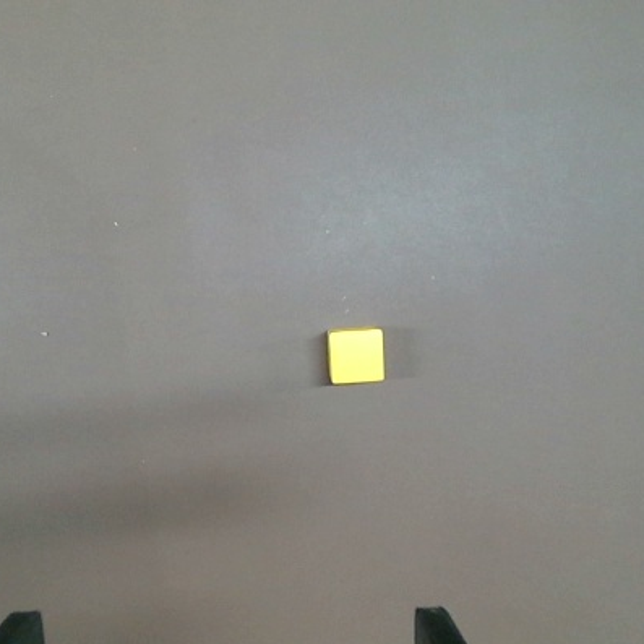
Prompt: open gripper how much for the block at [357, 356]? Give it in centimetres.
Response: It's about 5.4 cm across.

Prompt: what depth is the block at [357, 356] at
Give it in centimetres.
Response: Close to 60.8 cm.

